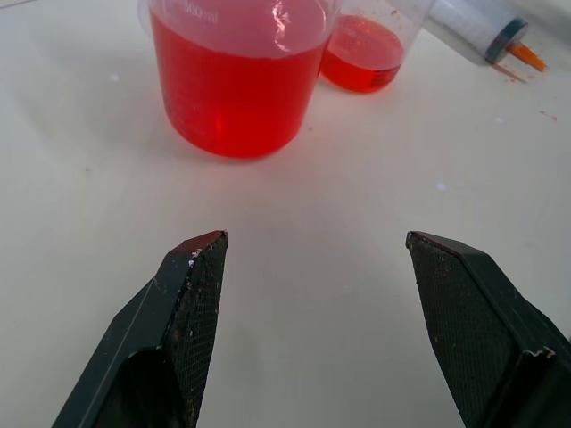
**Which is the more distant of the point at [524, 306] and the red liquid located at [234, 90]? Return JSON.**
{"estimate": "red liquid located at [234, 90]"}

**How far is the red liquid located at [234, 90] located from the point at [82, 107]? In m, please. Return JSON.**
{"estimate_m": 0.101}

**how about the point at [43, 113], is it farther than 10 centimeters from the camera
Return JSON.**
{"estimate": true}

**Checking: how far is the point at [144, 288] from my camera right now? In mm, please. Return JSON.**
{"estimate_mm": 68}

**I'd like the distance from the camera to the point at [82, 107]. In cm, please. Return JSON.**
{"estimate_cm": 19.7}

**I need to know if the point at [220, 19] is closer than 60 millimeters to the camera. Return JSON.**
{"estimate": false}

